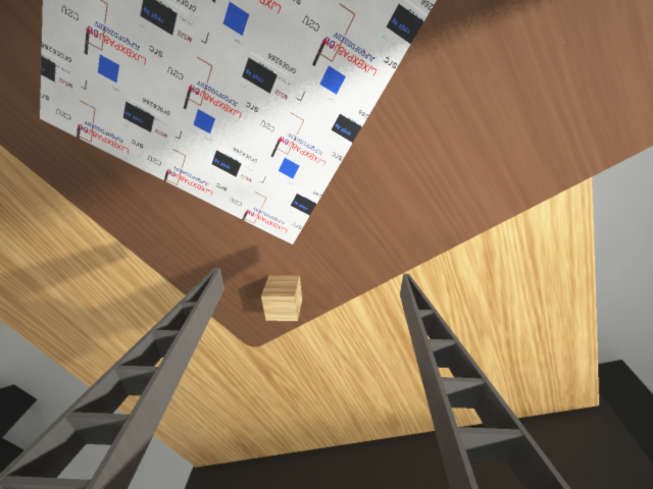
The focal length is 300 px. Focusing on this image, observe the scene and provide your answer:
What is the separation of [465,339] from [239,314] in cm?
23.7

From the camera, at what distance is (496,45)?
7.22 inches

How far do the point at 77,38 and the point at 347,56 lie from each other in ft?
0.576

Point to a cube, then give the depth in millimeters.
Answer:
[282, 297], 263 millimeters

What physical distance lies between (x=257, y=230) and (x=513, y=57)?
0.216 meters

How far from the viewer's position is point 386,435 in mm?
422

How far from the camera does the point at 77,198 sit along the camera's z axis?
0.852 feet

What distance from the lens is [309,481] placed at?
0.428 metres

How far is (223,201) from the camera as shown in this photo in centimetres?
25.1

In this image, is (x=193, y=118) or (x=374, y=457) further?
(x=374, y=457)

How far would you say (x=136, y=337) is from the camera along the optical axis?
35.1 cm

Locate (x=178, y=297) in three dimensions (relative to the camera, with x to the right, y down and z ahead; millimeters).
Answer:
(-153, 55, 313)

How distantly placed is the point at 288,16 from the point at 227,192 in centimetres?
12.8

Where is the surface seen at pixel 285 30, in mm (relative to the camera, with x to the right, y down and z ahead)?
(-25, -132, 187)

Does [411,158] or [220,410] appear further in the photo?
[220,410]

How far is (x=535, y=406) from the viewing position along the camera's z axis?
1.196 feet

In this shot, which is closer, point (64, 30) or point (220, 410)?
point (64, 30)

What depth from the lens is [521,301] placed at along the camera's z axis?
283mm
